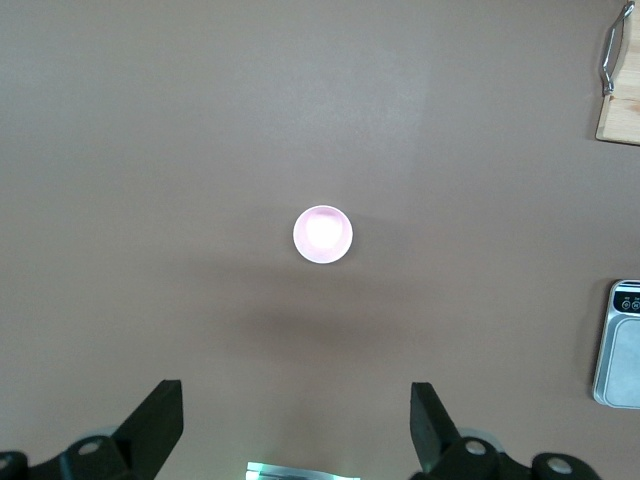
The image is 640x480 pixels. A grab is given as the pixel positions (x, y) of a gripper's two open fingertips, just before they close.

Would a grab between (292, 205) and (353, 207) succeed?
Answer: No

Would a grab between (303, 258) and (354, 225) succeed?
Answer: Yes

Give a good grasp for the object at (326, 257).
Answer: [[292, 235], [353, 237]]

